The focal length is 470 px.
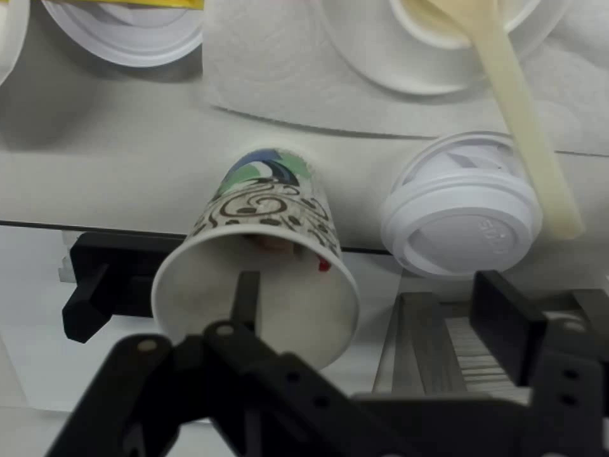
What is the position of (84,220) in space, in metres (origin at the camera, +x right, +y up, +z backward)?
(-0.149, 0.005, -0.309)

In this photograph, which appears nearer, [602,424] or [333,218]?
[602,424]

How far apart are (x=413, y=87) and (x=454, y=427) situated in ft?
0.617

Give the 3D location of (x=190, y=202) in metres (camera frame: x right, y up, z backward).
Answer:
(-0.075, 0.017, -0.301)

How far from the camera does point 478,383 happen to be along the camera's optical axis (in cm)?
27.5

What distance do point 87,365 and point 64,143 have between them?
204mm

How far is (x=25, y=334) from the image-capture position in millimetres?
366

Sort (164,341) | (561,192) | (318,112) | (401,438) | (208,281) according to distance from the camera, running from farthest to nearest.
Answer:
(318,112), (208,281), (561,192), (164,341), (401,438)

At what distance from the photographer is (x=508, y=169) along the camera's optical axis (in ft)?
0.859

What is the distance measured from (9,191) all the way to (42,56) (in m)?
0.098

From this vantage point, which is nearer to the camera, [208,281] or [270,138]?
[208,281]

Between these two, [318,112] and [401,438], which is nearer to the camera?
[401,438]

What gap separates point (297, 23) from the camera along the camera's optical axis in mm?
227

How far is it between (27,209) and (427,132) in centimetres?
26.2

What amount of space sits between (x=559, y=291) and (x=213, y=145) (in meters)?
0.255

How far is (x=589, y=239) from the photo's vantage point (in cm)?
30.6

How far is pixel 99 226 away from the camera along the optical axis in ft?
1.024

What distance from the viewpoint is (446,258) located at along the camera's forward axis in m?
0.287

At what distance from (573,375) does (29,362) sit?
41.8 centimetres

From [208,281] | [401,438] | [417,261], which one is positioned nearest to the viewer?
[401,438]

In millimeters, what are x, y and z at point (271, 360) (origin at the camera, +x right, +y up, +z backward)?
(-7, -28, -100)

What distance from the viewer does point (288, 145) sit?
277 millimetres

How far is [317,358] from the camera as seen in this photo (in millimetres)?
201
